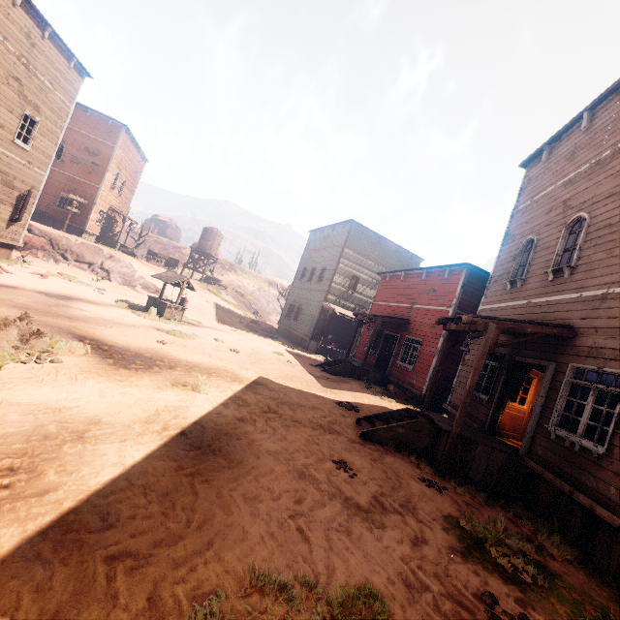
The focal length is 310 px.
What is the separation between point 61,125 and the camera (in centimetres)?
1681

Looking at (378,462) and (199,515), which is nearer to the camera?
(199,515)

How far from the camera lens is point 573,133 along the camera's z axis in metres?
9.95

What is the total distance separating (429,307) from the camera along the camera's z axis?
15500 millimetres

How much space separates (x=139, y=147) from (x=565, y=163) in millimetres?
36950

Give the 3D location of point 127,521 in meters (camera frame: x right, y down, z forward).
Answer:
(-1.74, 2.02, 2.95)

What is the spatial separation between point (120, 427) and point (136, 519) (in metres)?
1.82

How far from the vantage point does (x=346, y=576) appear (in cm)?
322

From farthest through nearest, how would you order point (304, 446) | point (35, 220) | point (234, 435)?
point (35, 220), point (304, 446), point (234, 435)

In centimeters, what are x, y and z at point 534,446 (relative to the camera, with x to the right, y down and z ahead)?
(513, 311, 709)

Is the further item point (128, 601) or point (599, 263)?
point (599, 263)

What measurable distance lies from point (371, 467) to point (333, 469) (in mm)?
1109

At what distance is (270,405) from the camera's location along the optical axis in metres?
7.72

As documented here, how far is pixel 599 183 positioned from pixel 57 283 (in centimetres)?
2076

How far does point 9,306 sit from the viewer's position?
8484 mm

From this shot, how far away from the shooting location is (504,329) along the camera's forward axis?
7105 millimetres

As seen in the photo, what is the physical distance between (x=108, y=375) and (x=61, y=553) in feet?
13.7

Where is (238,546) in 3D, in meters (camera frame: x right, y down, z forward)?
(-0.72, 2.39, 3.13)

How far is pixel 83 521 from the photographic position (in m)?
2.80

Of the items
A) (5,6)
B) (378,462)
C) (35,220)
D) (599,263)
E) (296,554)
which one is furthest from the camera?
(35,220)

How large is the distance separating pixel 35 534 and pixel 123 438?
5.72ft

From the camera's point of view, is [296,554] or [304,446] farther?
[304,446]

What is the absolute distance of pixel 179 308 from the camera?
637 inches
